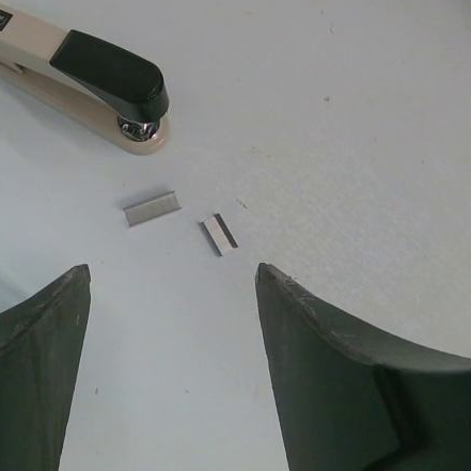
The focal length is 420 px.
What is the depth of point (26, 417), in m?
0.089
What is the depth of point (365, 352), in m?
0.077
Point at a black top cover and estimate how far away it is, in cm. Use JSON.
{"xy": [61, 65], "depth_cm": 23.0}
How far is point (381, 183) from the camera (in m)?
0.304
